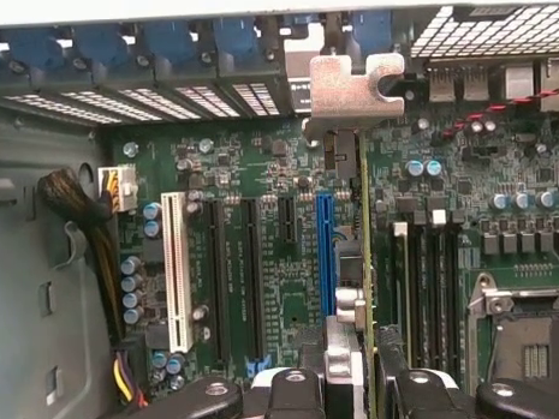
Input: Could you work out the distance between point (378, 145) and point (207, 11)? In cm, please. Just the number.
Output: 16.2
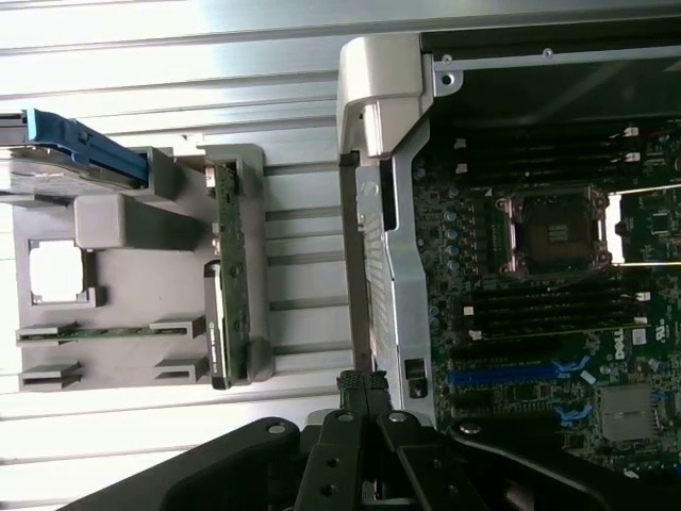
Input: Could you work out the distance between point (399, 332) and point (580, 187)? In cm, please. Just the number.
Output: 24.9
